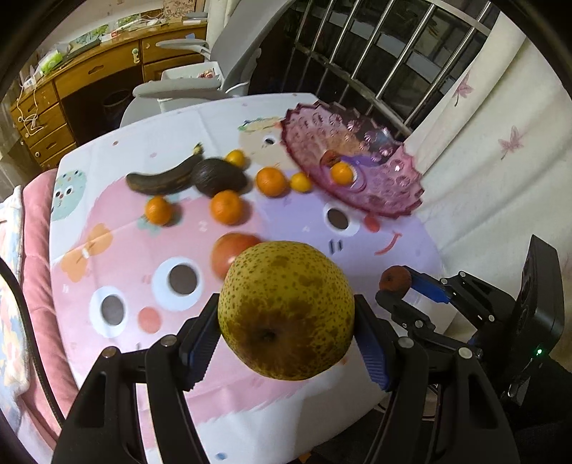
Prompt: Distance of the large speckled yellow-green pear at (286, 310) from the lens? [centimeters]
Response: Around 8.2 centimeters

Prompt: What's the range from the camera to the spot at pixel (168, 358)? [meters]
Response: Around 0.064 meters

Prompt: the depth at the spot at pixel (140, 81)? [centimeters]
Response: Around 97.0 centimeters

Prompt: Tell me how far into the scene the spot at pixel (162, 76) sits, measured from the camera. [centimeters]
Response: Around 60.1 centimeters

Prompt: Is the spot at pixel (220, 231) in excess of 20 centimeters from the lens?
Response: Yep

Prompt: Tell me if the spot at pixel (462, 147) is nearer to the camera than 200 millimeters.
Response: Nope

